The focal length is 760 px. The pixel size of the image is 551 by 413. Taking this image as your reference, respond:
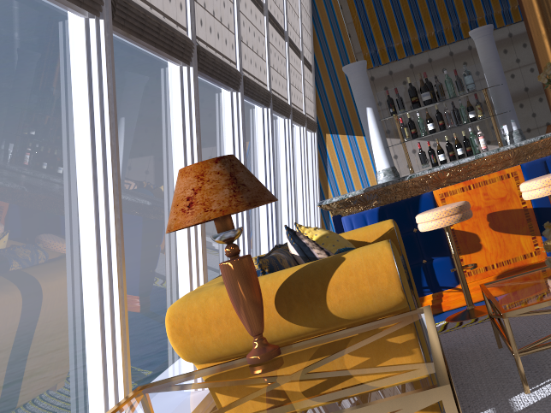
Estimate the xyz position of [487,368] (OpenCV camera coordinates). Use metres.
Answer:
(1.08, 0.83, 3.80)

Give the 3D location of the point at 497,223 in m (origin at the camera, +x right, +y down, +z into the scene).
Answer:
(1.67, 0.13, 5.63)

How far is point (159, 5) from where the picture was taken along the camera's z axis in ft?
14.5

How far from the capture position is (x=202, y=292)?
321 centimetres

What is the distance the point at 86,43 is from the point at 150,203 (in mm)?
19599

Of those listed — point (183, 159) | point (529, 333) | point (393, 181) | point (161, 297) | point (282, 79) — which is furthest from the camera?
point (161, 297)

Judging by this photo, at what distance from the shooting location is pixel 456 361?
163 inches

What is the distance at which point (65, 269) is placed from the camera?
21124mm

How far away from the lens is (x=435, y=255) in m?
5.65

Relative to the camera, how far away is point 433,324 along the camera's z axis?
2.57 metres

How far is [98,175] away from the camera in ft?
11.6

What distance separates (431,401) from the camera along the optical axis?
1837 millimetres

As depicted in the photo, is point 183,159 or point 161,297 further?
point 161,297

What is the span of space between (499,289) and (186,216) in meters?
1.69

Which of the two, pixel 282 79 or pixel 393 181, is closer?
pixel 393 181

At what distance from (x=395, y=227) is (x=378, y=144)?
2532mm

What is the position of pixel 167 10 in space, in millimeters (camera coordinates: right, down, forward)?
(-639, -1160, 4549)

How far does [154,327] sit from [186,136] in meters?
18.3

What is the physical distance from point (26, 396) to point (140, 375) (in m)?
3.20

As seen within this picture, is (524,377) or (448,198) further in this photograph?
(448,198)

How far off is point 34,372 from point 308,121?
510 inches

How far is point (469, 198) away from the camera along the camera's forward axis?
222 inches

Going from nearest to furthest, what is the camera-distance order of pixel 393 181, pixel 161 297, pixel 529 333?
pixel 529 333
pixel 393 181
pixel 161 297
